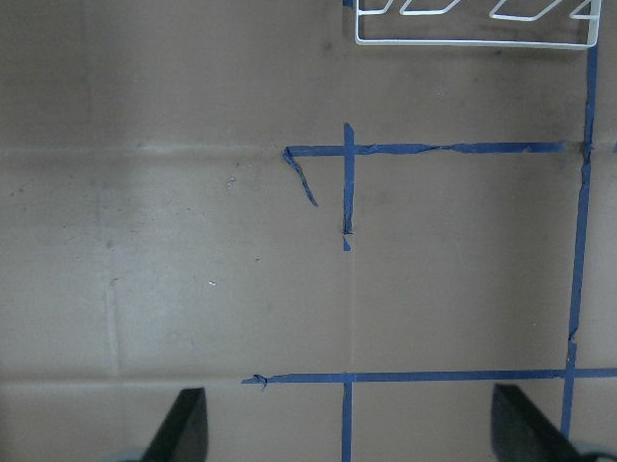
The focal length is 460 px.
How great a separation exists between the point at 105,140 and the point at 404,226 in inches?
12.28

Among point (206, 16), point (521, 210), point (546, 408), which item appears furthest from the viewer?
point (546, 408)

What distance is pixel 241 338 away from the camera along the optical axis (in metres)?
0.496

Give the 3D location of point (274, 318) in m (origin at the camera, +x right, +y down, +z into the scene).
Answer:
(-0.036, 0.093, 0.492)

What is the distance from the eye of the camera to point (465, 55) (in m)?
0.449

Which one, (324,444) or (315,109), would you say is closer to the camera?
(315,109)

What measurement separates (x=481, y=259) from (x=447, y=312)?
6.6cm

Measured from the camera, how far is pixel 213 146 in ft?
1.520

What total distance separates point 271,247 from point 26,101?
278 mm

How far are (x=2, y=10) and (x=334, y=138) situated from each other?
338 mm

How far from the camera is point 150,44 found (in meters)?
0.447

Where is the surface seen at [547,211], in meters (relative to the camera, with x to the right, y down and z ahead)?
(0.245, -0.020, 0.474)

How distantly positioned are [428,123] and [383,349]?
0.240 m

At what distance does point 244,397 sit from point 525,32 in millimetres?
470

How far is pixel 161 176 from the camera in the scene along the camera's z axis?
468mm

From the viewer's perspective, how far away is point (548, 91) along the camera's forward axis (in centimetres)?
45.5

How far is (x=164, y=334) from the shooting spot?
1.624ft

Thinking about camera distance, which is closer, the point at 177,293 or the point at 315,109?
the point at 315,109

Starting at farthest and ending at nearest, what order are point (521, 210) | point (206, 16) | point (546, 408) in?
point (546, 408) > point (521, 210) > point (206, 16)

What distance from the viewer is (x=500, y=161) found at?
0.466 meters

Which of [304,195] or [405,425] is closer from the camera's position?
[304,195]

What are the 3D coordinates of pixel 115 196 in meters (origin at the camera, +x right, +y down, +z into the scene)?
(-0.195, -0.035, 0.470)

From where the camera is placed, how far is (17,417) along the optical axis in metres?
0.510
